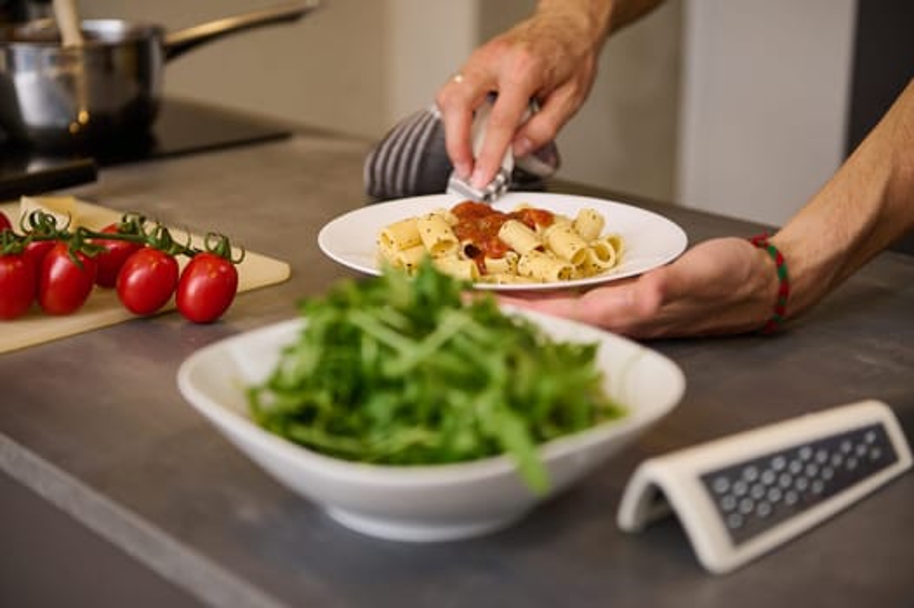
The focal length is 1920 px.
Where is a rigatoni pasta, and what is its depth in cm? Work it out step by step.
Location: (503, 244)
Opposite edges: (377, 240), (622, 247)
Span in the image = sqrt((622 - 377)^2 + (247 - 240)^2) = 245 px
Real span ≈ 16.9 cm
Distance = focal length * real span / span in the image = 1920 * 16.9 / 245 = 132.4 cm
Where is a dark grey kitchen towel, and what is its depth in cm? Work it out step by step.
Location: (431, 160)
Opposite edges: (365, 158), (558, 165)
Span in the image = sqrt((558 - 365)^2 + (165 - 158)^2) = 193 px
Real span ≈ 15.5 cm
Distance = focal length * real span / span in the image = 1920 * 15.5 / 193 = 154.2 cm
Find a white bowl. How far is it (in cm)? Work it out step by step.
Location: (424, 485)
Opposite edges: (230, 440), (675, 405)
Span in the image = sqrt((675 - 230)^2 + (440 - 405)^2) = 446 px
Real span ≈ 21.9 cm
Distance = focal length * real span / span in the image = 1920 * 21.9 / 446 = 94.3 cm
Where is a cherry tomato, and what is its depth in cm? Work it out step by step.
Location: (65, 280)
Opposite edges: (56, 313), (68, 247)
Span in the image = sqrt((68 - 56)^2 + (313 - 247)^2) = 67 px
Real span ≈ 4.3 cm
Distance = focal length * real span / span in the image = 1920 * 4.3 / 67 = 123.2 cm
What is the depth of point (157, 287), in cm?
124.3
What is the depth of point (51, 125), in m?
1.70
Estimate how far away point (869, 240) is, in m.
1.29
